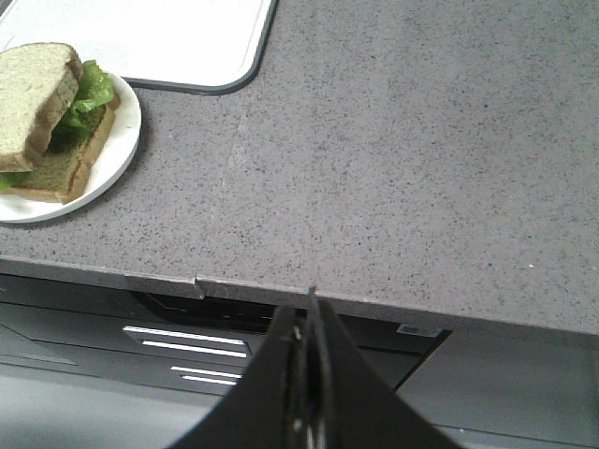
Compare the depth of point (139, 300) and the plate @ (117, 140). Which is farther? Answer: Point (139, 300)
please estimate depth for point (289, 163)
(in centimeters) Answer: 42 centimeters
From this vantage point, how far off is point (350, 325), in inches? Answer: 19 inches
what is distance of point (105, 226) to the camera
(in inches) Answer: 15 inches
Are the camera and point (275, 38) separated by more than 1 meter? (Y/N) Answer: N
